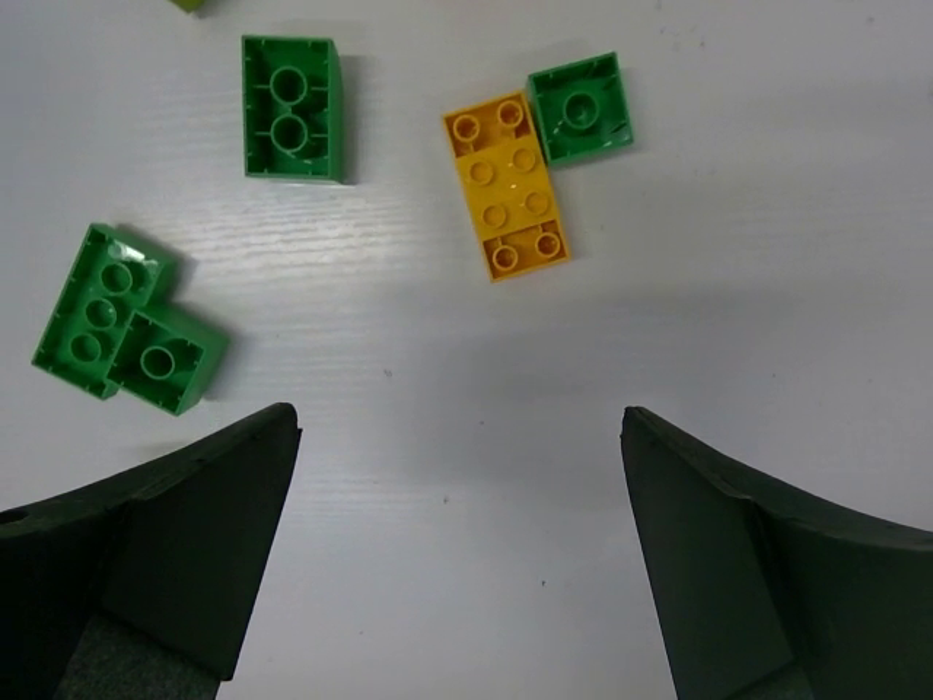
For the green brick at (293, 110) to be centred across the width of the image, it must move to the right.
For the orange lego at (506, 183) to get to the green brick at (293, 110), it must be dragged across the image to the left.
